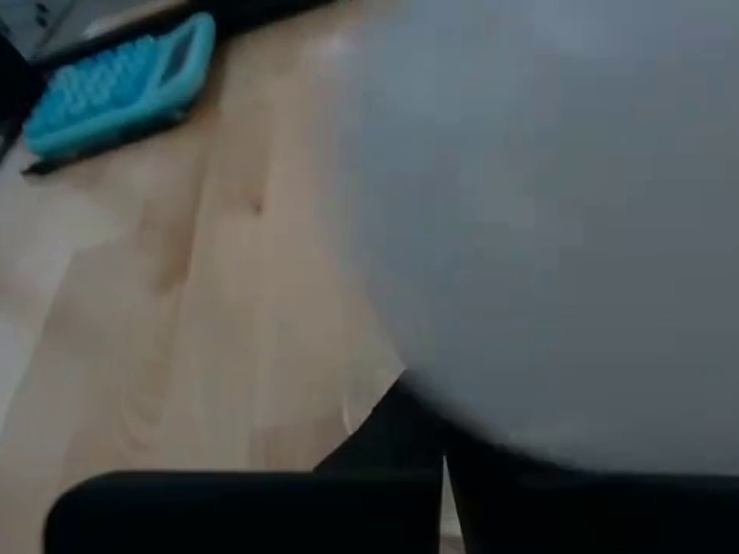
Determine whether the spot at pixel <142, 97> or the spot at pixel <237, 403> is closer to the camera. Answer: spot at pixel <237, 403>
How far is the spot at pixel <96, 362> from the spot at pixel <153, 51> (m)? Number only. Answer: 0.29
If you measured straight from the spot at pixel <142, 97> to the spot at pixel <3, 374> with a ruler, what would you get (m)? Number only. Answer: 0.22
How far away does the spot at pixel <182, 256> sit from the point where this was shot (m)? Number only. Answer: 0.28
Is it the case that the spot at pixel <3, 374> lies farther from the camera than the spot at pixel <180, 456>? Answer yes or no. Answer: Yes
Depth of the spot at pixel <96, 362> from the viewer (m)? Number only. Answer: 0.25
Length of the straight line joining the spot at pixel <180, 456> and the spot at pixel <237, 403> (m)? Number only. Answer: 0.03
How far from the camera would you say the spot at pixel <153, 51> is (m)? Number only. Answer: 0.42
